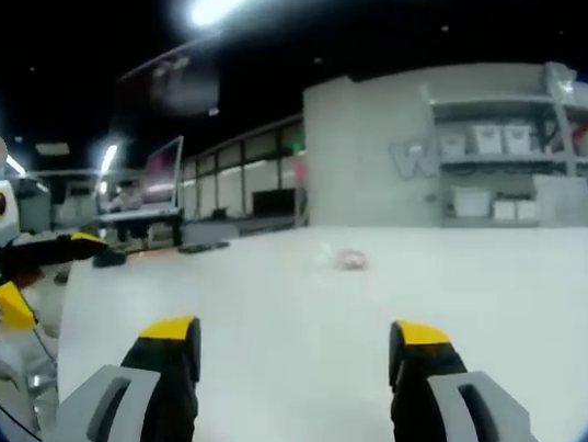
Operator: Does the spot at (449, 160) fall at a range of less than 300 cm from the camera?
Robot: Yes.
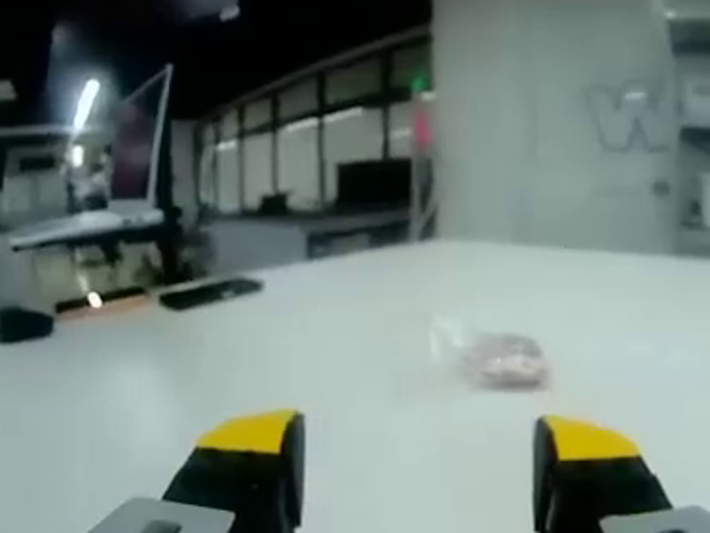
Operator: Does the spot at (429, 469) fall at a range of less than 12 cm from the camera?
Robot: No.
